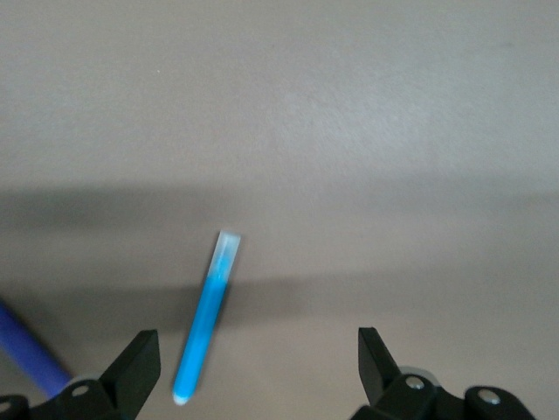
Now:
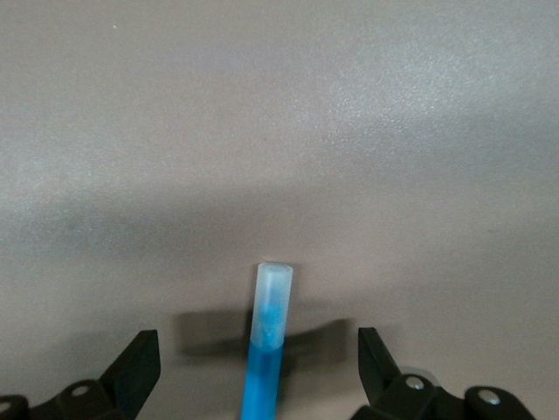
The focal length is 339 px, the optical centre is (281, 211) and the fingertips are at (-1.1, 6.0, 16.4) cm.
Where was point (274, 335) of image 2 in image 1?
[222, 277]
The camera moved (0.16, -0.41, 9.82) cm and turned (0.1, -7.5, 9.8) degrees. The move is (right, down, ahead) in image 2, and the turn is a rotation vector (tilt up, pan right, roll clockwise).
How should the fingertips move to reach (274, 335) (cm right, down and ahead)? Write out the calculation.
Match in image 1: (222, 277)
Lens distortion: small
Without the rotation = (222, 277) rotated by (-0.1, 7.5, -9.8) degrees = (279, 282)
Disparity in y = 282 − 335 = -53 px
Pixels from centre = 282 − 211 = 71 px
Depth = (focal length × move down − pixels from centre × move ahead) ÷ disparity = (339 × (-0.41) − 71 × 9.82) ÷ (-53) = (-138.99 − 697.22) ÷ (-53) = -836.21 ÷ (-53) = 15.8 cm
Right of the camera = (x − centre x) × depth ÷ focal length = (274 − 281) × 15.8 ÷ 339 = -0.3 cm
Down from the camera = (y − centre y) × depth ÷ focal length = (335 − 211) × 15.8 ÷ 339 = 5.8 cm
From the fingertips = (right, down, depth) − fingertips = (-0.3, 5.8, 15.8) − (-1.1, 6.0, 16.4) = (0.8, -0.2, -0.6) cm
Would closing now pinch that exact spot? yes
